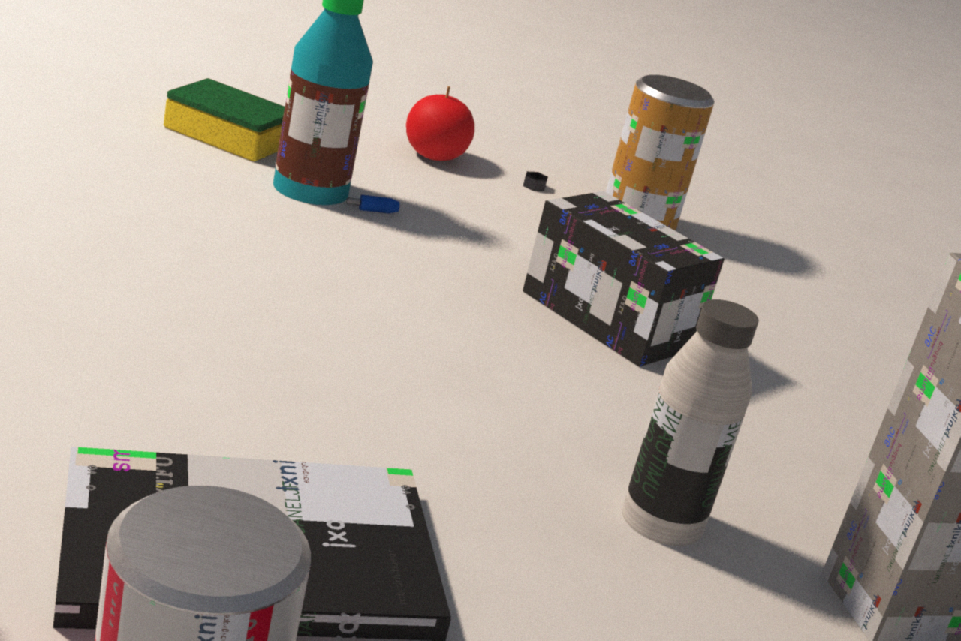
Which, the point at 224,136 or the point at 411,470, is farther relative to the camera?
the point at 224,136

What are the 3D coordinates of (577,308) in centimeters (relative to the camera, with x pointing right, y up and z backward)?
(6.8, 0.8, -98.5)

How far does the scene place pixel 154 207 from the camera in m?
1.015

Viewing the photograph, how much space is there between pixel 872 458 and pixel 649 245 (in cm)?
26.6

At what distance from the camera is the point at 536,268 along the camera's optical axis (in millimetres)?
1007

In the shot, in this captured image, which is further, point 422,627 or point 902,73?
point 902,73

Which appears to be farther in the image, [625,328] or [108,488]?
[625,328]

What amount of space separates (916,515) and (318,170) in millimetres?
545

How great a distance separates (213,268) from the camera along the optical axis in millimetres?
949

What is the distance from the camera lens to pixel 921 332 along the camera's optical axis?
706 mm

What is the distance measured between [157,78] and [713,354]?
71.0 cm

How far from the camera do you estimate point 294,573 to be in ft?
1.657

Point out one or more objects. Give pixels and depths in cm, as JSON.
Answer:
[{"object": "bottle", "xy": [324, 107], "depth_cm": 104.6}, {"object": "sponge", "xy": [225, 118], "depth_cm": 112.7}]

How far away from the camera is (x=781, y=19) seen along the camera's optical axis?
80.47 inches

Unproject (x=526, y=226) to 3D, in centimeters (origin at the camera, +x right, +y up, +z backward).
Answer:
(3.7, 7.6, -113.4)

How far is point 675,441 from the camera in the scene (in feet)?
2.442

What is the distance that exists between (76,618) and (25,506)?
92 mm

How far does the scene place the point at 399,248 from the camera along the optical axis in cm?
104.2
